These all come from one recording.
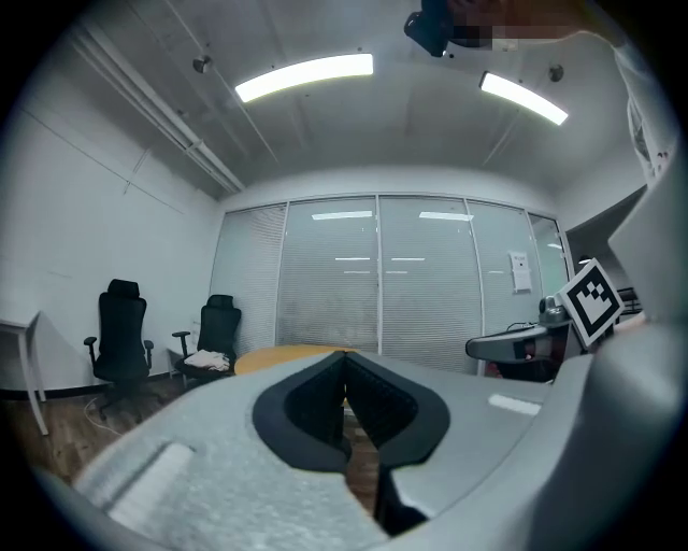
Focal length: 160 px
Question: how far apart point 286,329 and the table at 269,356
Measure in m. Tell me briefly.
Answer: Around 0.62 meters, point to point.

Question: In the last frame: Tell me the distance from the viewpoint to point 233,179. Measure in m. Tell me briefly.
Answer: 1.88 meters or so.

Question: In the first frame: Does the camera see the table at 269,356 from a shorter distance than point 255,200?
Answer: yes

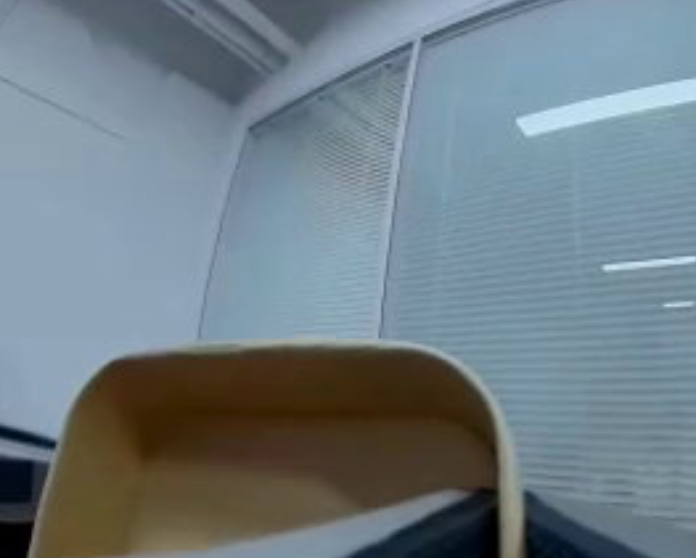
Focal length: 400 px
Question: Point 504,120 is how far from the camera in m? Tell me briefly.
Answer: Looks like 1.01 meters.

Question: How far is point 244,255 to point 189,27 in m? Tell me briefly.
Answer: Around 1.52 meters.

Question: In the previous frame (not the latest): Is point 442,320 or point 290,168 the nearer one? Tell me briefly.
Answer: Closer: point 442,320

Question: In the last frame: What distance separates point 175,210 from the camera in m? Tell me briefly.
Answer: 2.08 meters, roughly.

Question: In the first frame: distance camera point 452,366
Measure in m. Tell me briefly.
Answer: Point 452,366 sits about 1.32 meters away.

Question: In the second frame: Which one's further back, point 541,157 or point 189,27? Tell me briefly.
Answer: It would be point 189,27.

